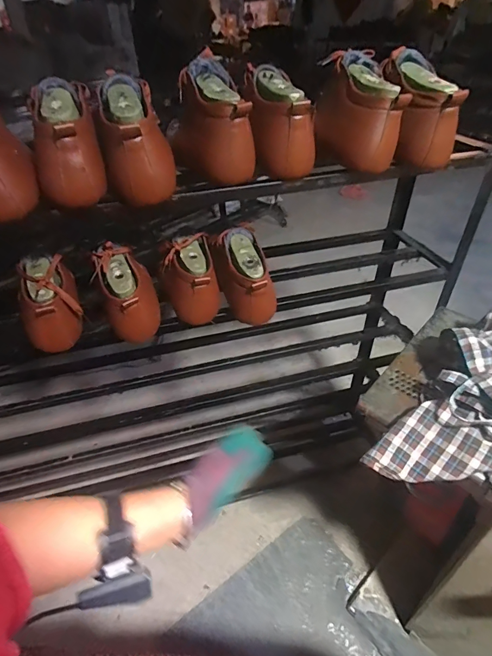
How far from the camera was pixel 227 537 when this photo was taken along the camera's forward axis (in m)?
1.167

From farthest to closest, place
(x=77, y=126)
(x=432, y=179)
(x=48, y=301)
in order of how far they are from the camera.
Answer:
(x=432, y=179), (x=48, y=301), (x=77, y=126)

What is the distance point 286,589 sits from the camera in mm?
1028

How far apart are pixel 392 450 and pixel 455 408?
0.109 metres

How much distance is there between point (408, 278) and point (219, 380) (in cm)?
96.2

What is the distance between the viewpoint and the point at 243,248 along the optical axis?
2.092 ft

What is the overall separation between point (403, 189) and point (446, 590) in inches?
33.05

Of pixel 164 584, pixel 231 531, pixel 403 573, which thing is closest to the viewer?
pixel 403 573

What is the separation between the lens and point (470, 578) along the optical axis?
2.131 ft

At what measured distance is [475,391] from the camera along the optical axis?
51.6 cm

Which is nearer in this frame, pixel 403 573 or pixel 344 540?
pixel 403 573

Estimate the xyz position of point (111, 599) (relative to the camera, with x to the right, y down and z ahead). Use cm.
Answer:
(-13.7, 27.8, 38.2)

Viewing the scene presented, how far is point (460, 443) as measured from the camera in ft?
1.686

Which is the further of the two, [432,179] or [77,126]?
[432,179]

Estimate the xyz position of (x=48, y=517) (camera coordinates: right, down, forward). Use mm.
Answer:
(-195, 187, 367)

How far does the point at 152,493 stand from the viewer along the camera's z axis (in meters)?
0.414

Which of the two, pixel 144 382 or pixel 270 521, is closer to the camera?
pixel 144 382

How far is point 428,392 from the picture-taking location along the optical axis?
0.606m

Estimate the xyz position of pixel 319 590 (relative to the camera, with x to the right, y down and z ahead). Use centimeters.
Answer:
(20.1, 71.7, 102.0)

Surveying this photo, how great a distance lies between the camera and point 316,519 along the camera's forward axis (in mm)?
1177

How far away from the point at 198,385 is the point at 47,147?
120.0cm

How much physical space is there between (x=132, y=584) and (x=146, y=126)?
0.519 m

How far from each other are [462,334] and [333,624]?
0.860 m
